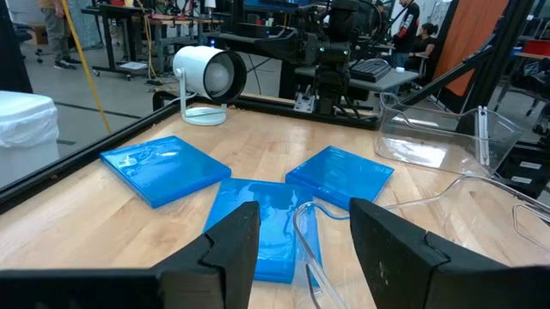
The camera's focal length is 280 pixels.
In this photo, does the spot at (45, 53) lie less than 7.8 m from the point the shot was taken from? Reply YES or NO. YES
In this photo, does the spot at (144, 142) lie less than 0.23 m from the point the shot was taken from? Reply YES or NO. NO
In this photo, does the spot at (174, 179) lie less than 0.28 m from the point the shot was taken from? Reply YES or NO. NO
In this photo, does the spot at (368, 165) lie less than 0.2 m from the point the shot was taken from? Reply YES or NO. NO
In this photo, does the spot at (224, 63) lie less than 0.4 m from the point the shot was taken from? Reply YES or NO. NO
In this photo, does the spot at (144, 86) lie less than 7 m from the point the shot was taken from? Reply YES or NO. YES
